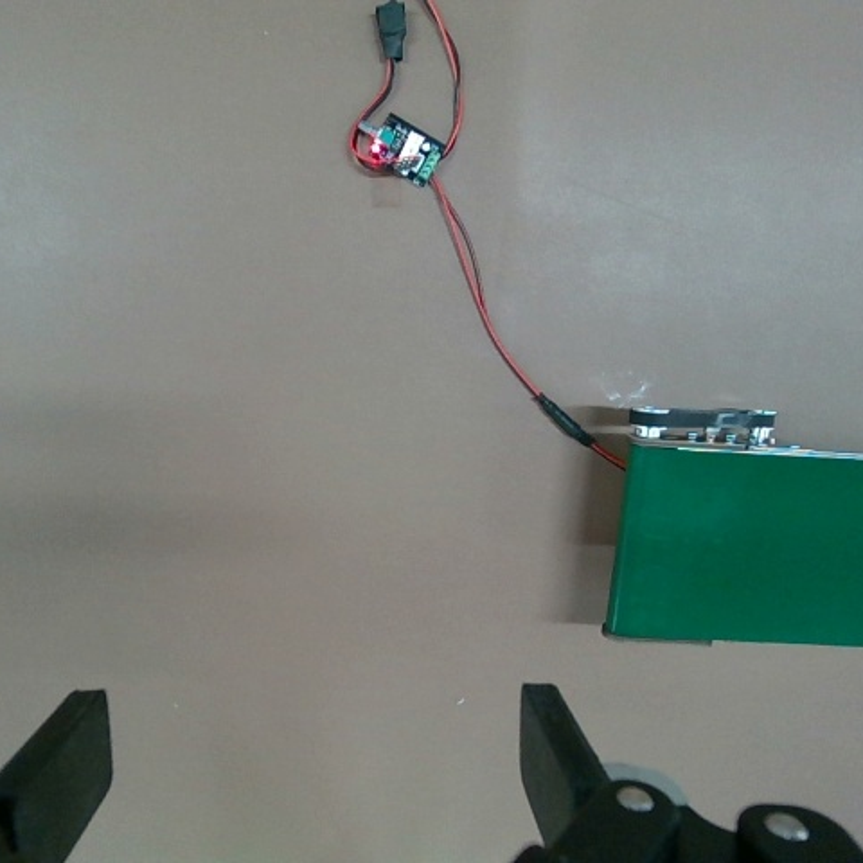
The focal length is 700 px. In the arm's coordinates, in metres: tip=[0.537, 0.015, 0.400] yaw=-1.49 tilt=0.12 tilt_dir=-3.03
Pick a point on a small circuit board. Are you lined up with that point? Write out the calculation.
Small circuit board: at (403, 148)
Spot straight below the gripper: (348, 414)
Error right in the picture ≈ 0.045 m
Error up in the picture ≈ 0.201 m
Picture right, in the arm's axes = (cos(yaw), sin(yaw)) = (cos(-1.49), sin(-1.49)) = (0.081, -0.997)
Picture up, in the arm's axes = (-sin(yaw), cos(yaw)) = (0.997, 0.081)
Move = error right · picture right + error up · picture up = 0.045 · (0.081, -0.997) + 0.201 · (0.997, 0.081) = (0.204, -0.029) m
New position = tip + move = (0.537, 0.015) + (0.204, -0.029) = (0.741, -0.014) m
Distance to move = √(0.204² + (-0.029)²) = 0.206 m
Lined up (within 0.02 m)? 0.206 ≥ 0.02, so no
